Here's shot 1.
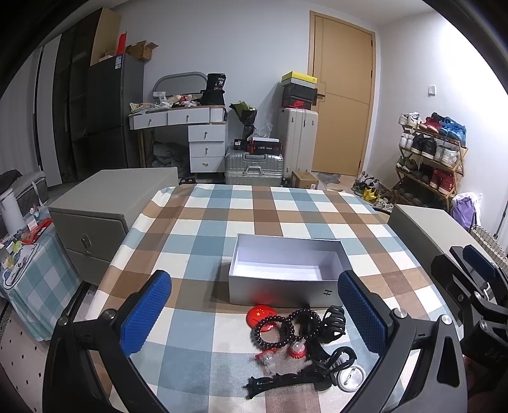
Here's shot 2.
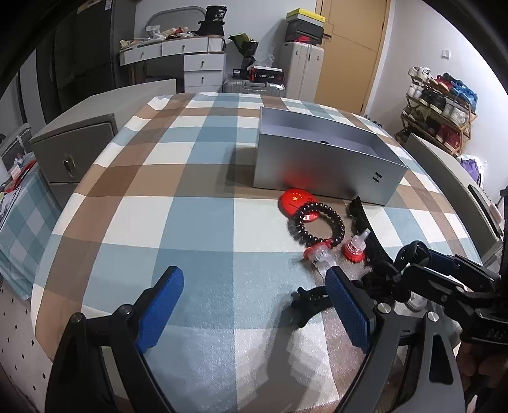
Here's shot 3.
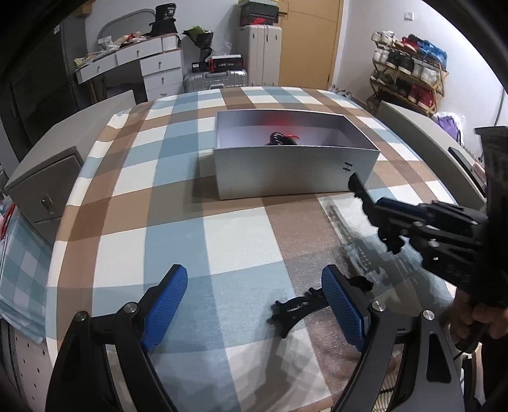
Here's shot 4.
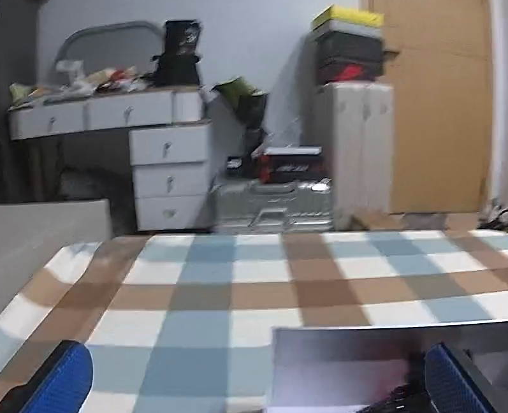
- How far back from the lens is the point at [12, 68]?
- 165.7 cm
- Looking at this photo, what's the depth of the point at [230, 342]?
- 31.3 cm
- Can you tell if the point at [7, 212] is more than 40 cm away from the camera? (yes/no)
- Yes
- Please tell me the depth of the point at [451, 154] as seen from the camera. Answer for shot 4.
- 222.3 cm
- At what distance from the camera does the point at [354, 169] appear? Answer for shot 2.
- 18.5 cm
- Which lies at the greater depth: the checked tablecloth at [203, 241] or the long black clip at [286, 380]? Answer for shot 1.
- The checked tablecloth
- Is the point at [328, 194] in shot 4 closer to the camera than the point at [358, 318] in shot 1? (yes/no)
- No
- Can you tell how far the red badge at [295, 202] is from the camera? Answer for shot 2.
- 19.4 cm
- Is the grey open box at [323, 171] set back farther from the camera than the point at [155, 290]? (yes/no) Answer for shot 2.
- Yes
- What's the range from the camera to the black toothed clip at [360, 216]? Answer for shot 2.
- 18.6 cm
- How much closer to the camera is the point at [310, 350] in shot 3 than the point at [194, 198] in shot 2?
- 7.4 cm
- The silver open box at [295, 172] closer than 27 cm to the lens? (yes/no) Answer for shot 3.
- Yes
